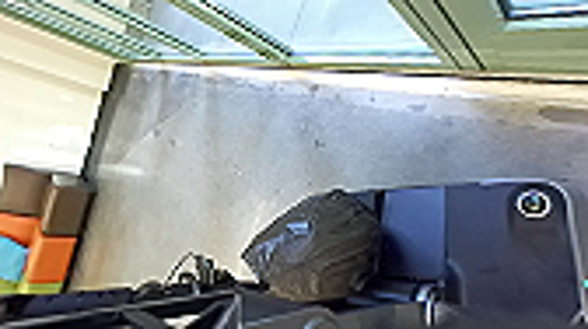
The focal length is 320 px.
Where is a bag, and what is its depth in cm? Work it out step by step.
Position in the image: (309, 253)
Edge pixels: (284, 214), (358, 288)
Span in pixels = sqrt((358 - 284)^2 + (288 - 214)^2) = 105 px
Real span ≈ 24.3 cm
Distance = focal length * real span / span in pixels = 320 * 24.3 / 105 = 74.1 cm
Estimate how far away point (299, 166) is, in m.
1.472
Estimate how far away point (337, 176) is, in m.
1.314
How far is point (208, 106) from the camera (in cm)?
216.6
